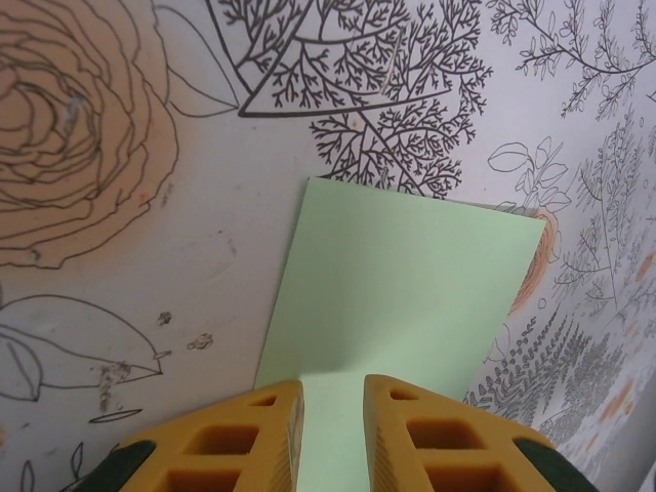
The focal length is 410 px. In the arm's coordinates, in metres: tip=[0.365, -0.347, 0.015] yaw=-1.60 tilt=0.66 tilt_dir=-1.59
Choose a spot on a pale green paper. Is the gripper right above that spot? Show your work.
Pale green paper: pixel (400, 287)
Where the gripper would land: (319, 384)
Offset right in the image ≈ 0.025 m
Offset up in the image ≈ 0.018 m
Image right, in the arm's axes = (cos(yaw), sin(yaw)) = (cos(-1.60), sin(-1.60)) = (-0.029, -1.000)
Image up, in the arm's axes = (-sin(yaw), cos(yaw)) = (1.000, -0.029)
Move = offset right · image right + offset up · image up = 0.025 · (-0.029, -1.000) + 0.018 · (1.000, -0.029) = (0.017, -0.026) m
Goal = tip + move = (0.365, -0.347) + (0.017, -0.026) = (0.382, -0.373) m
Distance to move = √(0.017² + (-0.026)²) = 0.031 m
Lined up (within 0.02 m)? 0.031 ≥ 0.02, so no
